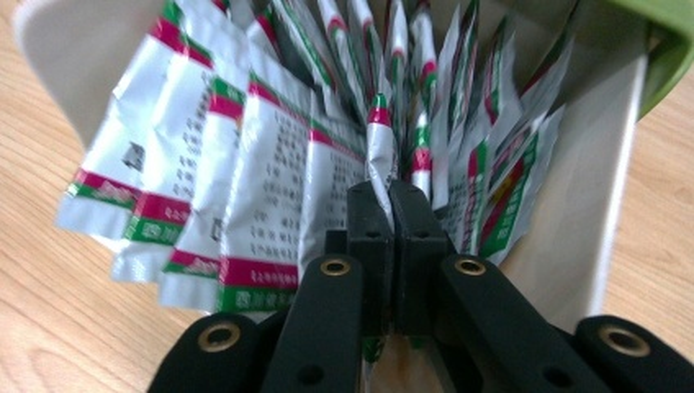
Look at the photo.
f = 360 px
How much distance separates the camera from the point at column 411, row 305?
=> 3.2 in
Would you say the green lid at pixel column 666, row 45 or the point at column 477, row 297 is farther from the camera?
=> the green lid at pixel column 666, row 45
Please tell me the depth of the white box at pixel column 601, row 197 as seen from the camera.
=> 3.1 in
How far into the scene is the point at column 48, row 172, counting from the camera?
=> 7.1 in
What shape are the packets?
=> Long, narrow rectangles
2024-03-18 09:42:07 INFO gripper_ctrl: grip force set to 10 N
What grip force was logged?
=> 10 N
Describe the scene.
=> A black gripper reaches into a white container full of slim silvery packets with pink and green bands. Its jaws are closed around one packet near the middle. The container rests on a light wood-grain surface, and a green object is at the top right.
